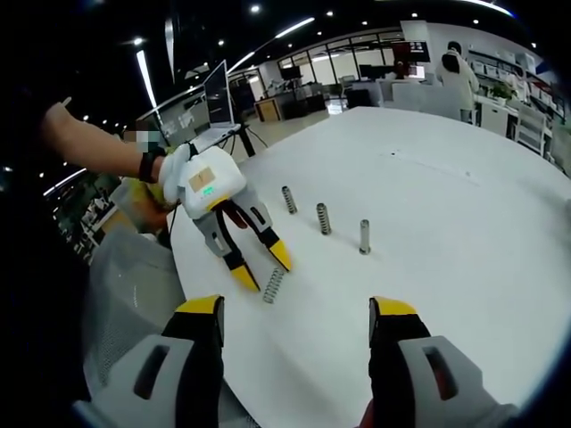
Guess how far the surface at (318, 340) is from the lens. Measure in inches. Approx. 7.3 inches.
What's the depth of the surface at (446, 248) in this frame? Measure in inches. Approx. 8.3 inches.
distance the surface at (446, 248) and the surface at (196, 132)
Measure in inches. Approx. 242.7 inches.
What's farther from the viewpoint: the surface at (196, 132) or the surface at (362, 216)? The surface at (196, 132).
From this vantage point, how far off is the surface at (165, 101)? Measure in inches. Approx. 159.7 inches.
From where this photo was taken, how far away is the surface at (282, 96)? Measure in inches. Approx. 171.0 inches.
